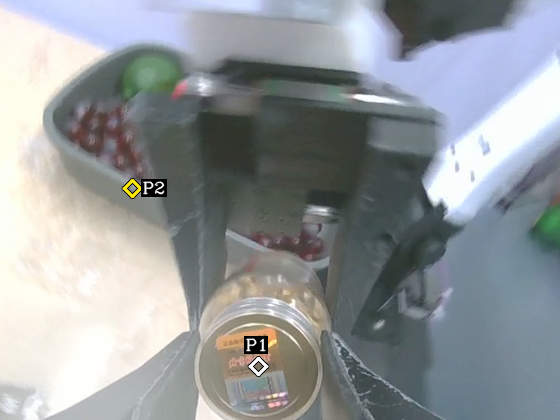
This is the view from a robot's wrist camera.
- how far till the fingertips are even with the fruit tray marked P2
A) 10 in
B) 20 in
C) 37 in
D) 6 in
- A) 10 in
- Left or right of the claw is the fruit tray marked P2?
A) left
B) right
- A) left
